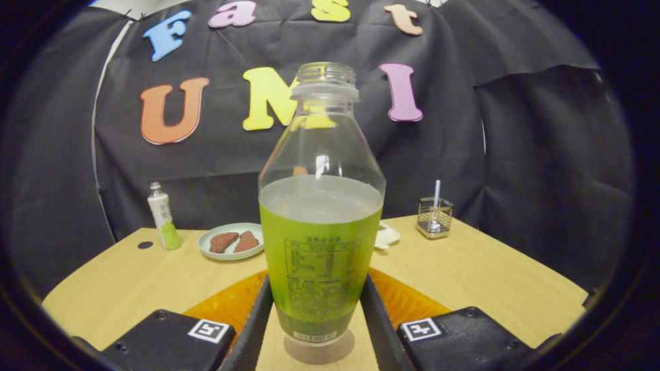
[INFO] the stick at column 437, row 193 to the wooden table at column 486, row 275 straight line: 0.31 m
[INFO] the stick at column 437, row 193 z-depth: 0.55 m
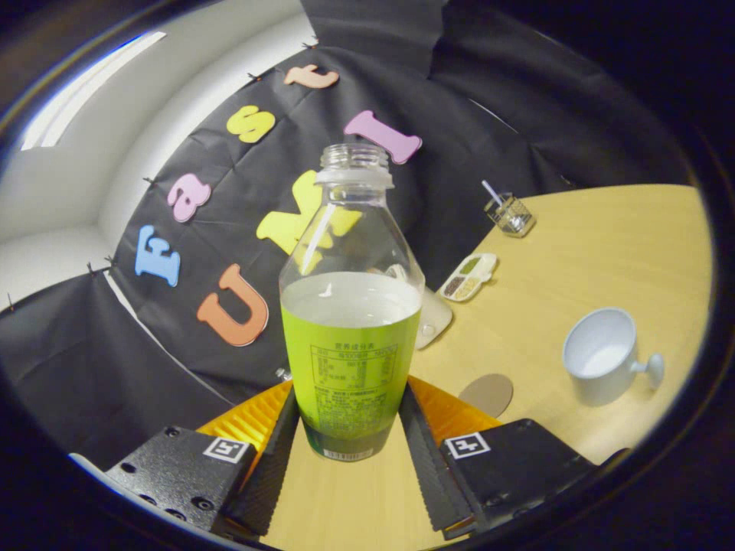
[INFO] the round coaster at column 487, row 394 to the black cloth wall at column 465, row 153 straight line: 0.83 m
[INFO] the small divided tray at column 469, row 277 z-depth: 0.59 m
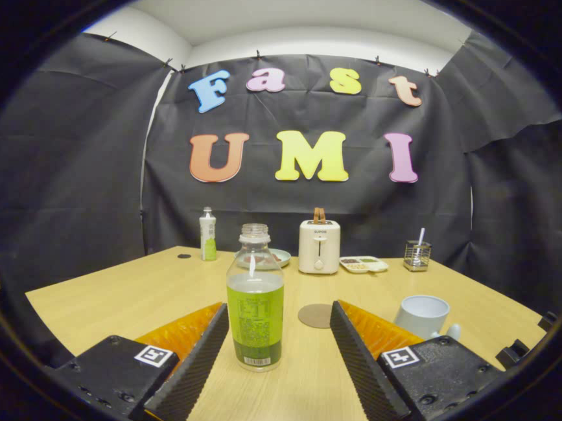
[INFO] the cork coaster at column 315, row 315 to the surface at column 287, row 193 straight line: 0.64 m
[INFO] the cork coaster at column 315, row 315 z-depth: 0.32 m
